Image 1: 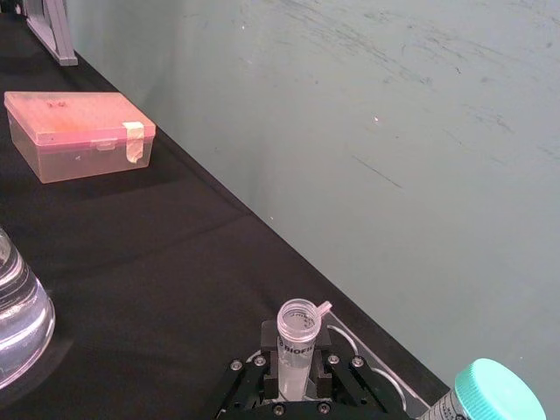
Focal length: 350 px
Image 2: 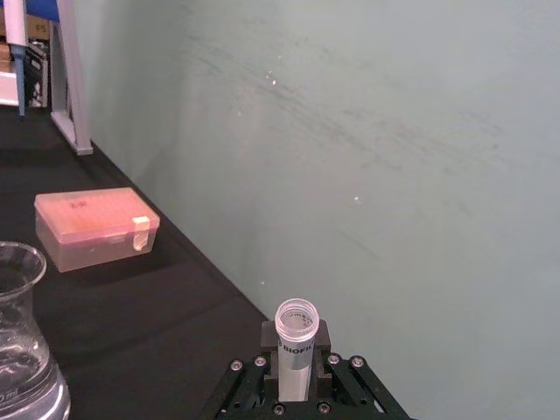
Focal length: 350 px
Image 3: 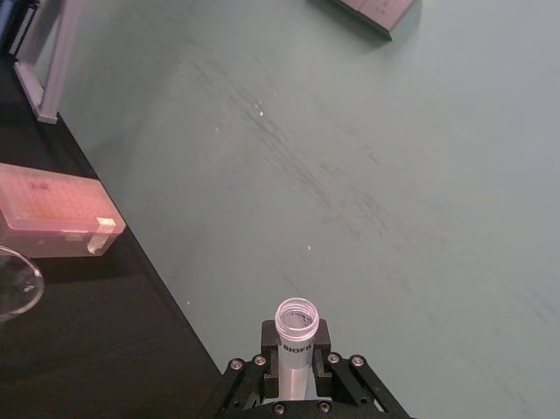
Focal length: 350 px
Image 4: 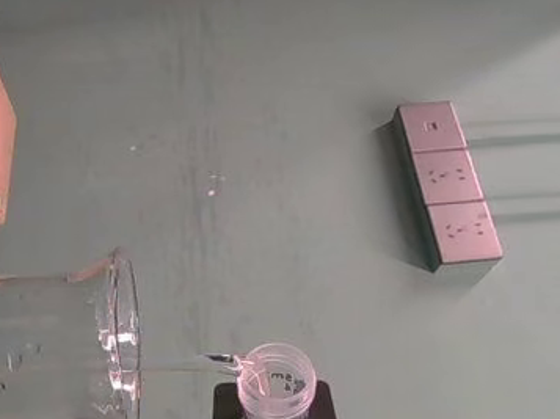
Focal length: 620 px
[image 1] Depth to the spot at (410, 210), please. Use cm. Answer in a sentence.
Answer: The distance from the camera to the spot at (410, 210) is 65 centimetres.
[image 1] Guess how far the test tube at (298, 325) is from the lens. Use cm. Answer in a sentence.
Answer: The camera sees the test tube at (298, 325) at a depth of 14 centimetres.
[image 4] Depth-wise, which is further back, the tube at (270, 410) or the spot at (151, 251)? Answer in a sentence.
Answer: Of the two, the tube at (270, 410) and the spot at (151, 251), the farther is the spot at (151, 251).
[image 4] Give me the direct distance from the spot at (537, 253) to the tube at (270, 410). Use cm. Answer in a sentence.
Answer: distance from the spot at (537, 253) to the tube at (270, 410) is roughly 82 centimetres
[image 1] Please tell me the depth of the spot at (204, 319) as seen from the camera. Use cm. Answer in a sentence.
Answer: From the lens, the spot at (204, 319) is about 28 centimetres away.
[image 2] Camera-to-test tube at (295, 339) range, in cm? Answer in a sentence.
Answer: The estimated depth of the test tube at (295, 339) from the camera is 14 centimetres.
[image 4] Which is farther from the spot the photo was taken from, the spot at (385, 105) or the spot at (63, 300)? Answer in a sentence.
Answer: Depth comparison of the spot at (385, 105) and the spot at (63, 300): the farther is the spot at (385, 105).
